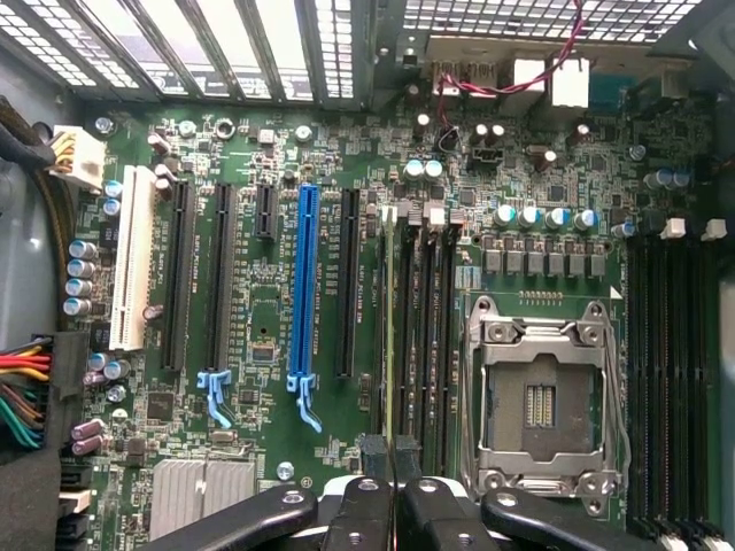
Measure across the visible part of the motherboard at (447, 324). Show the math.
Physical size ~ 30.9 cm
Opposite edges: (78, 328), (704, 322)
Size in the image = sqrt((704 - 78)**2 + (328 - 322)**2) = 626 px
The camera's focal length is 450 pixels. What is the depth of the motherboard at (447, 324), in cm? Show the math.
Distance from the camera = focal length * physical size / size in the image = 450 * 30.9 / 626 = 22.2 cm
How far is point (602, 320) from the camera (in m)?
0.223
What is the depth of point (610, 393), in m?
0.220
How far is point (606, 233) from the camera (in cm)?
22.8
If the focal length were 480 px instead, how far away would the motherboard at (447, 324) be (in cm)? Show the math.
Distance from the camera = focal length * physical size / size in the image = 480 * 30.9 / 626 = 23.7 cm
